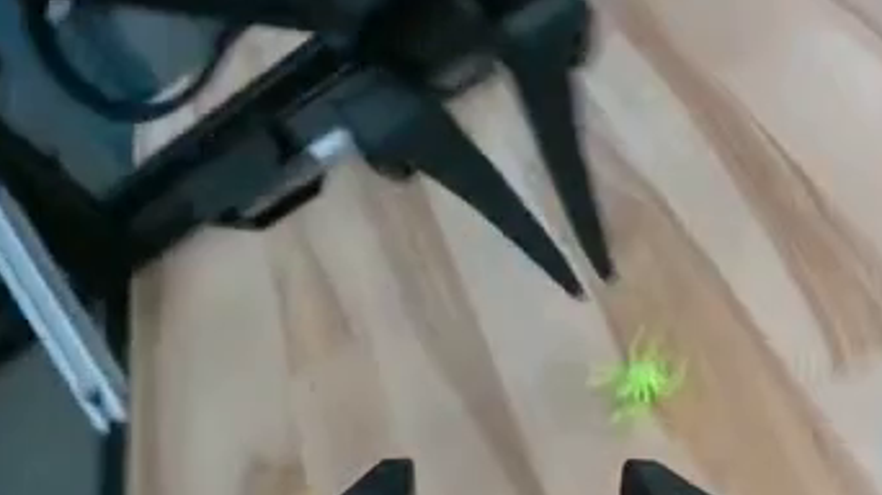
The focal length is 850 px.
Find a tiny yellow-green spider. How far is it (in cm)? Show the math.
Pixel: (643, 380)
Opposite edges: (612, 402), (667, 355)
Apparent size = sqrt((667 - 612)**2 + (402 - 355)**2) = 72 px
Physical size ~ 2.5 cm
Distance = focal length * physical size / apparent size = 850 * 2.5 / 72 = 29.5 cm
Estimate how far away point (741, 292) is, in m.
0.288
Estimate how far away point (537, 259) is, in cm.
26.3
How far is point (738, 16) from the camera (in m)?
0.359
